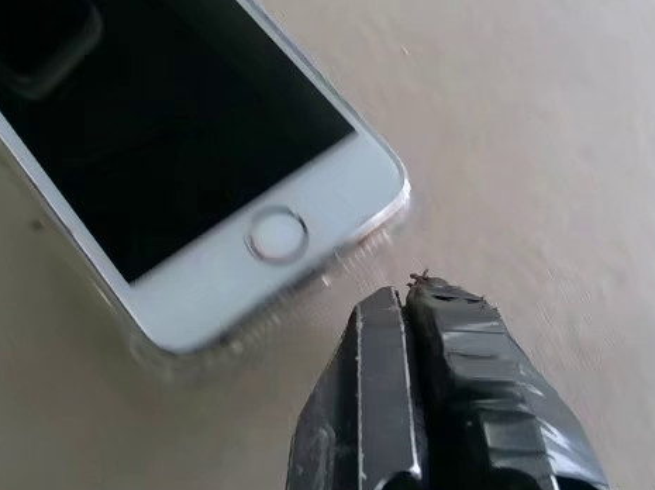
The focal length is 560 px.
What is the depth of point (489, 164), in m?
0.132
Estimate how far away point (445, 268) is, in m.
0.120
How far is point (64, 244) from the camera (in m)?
0.104
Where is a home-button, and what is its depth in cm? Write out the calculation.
Pixel: (279, 233)
Edge pixels: (255, 222), (300, 252)
Size in pixels = √((300 - 255)² + (252 - 222)²) = 54 px
True size ≈ 1.0 cm
Depth = focal length · true size / size in pixels = 560 · 1.0 / 54 = 10.4 cm
